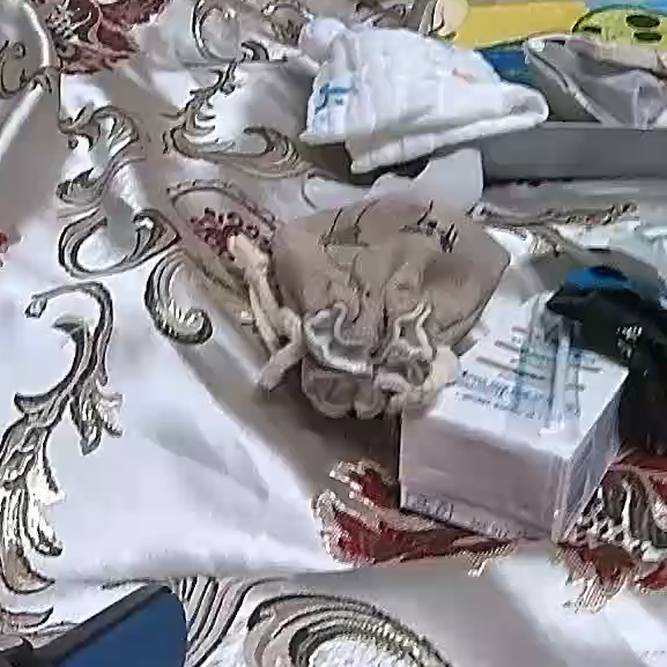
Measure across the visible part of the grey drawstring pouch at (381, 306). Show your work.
Actual size ≈ 9.3 cm
Endpoints: (262, 343), (508, 267)
Apparent size = √((508 − 262)² + (343 − 267)²) = 257 px
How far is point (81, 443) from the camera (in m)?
0.225
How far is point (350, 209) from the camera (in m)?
0.332
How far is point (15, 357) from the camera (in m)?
0.237
